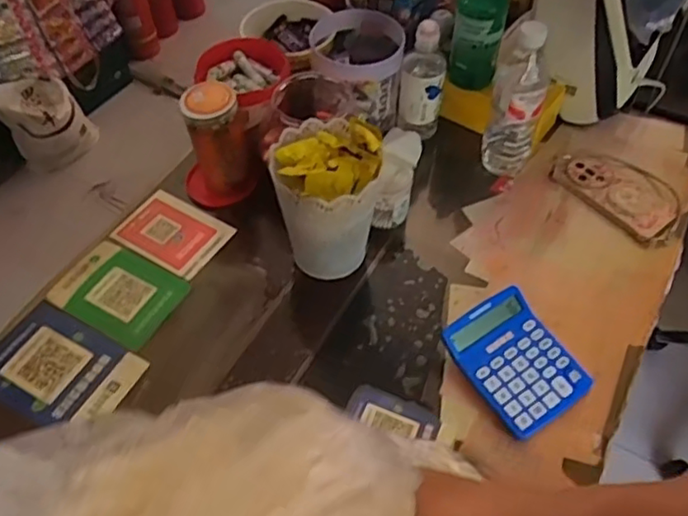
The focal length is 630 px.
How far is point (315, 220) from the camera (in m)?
0.71
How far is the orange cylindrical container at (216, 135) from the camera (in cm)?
85.1
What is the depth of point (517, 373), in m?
0.70
